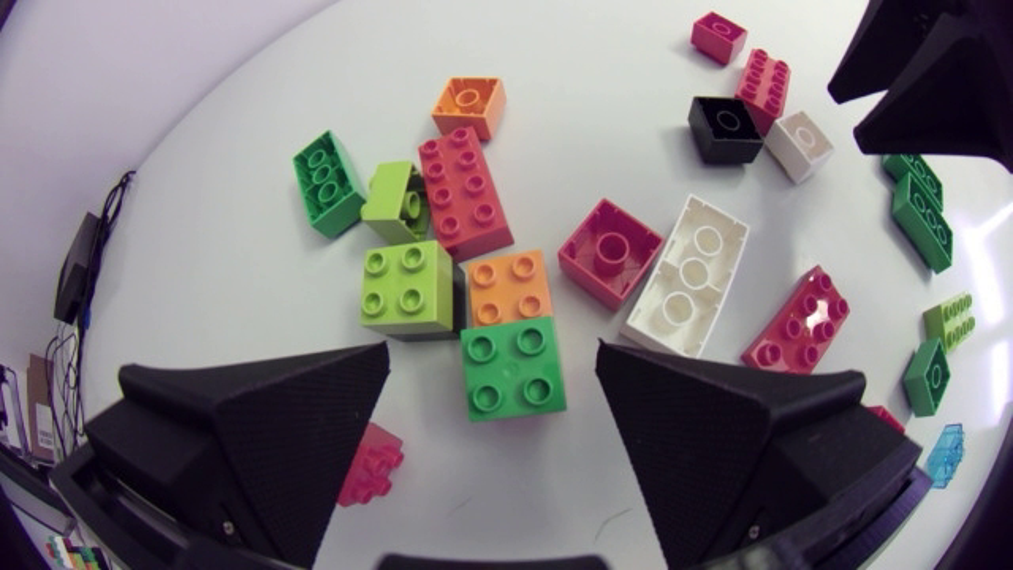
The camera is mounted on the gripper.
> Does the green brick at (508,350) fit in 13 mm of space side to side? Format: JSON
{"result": false}
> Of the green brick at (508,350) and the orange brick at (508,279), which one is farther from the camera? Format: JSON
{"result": "orange brick"}
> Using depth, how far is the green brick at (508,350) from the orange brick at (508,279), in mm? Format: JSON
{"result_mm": 36}
